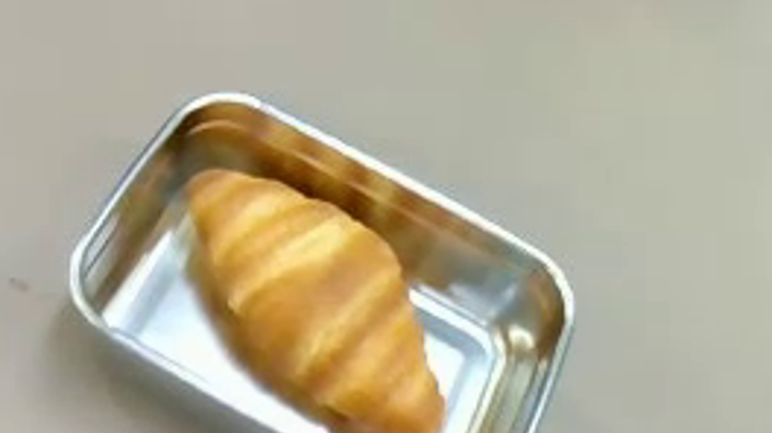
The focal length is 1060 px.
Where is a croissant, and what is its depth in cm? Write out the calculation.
Position in the image: (308, 285)
Opposite edges: (273, 183), (355, 430)
Size in the image = √((355 − 273)² + (430 − 183)²) = 260 px
Physical size ≈ 10.8 cm
Distance from the camera = focal length × physical size / size in the image = 1060 × 10.8 / 260 = 44.0 cm
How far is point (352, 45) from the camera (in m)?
0.541
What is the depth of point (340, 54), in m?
0.536
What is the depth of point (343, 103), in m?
0.521
